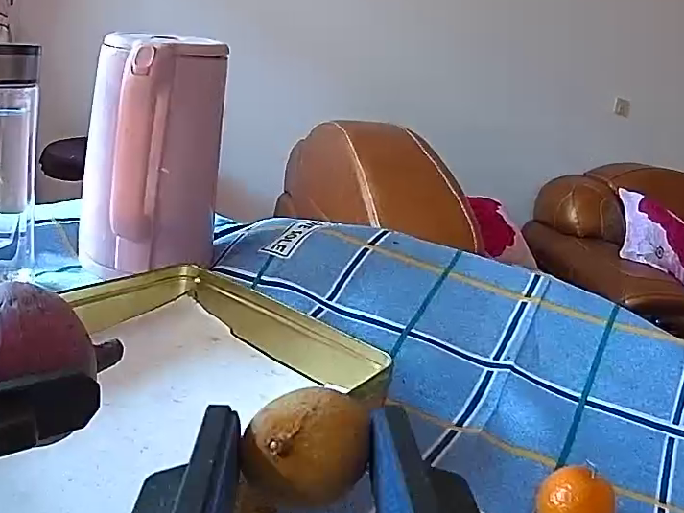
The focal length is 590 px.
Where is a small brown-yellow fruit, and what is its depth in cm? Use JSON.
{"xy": [307, 445], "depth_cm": 11.0}
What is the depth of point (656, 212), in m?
2.221
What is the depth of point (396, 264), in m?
0.531
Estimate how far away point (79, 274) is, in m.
0.537
